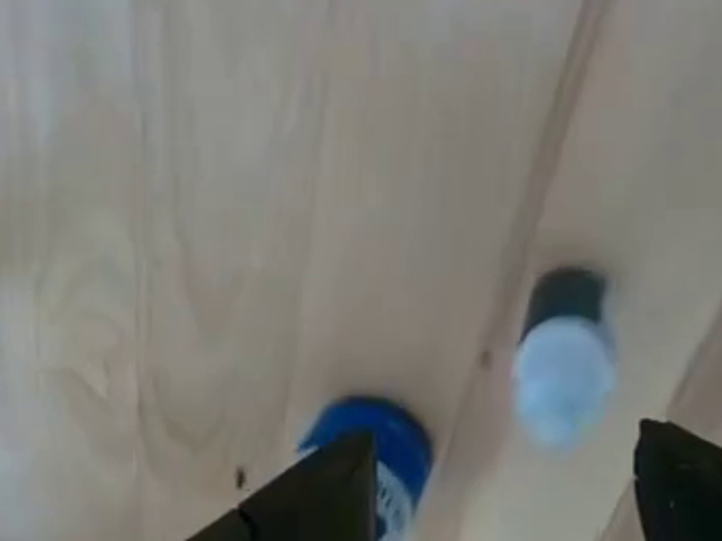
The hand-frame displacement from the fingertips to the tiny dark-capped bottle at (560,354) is 1.5 cm to the right, 0.3 cm up and 3.0 cm forward.
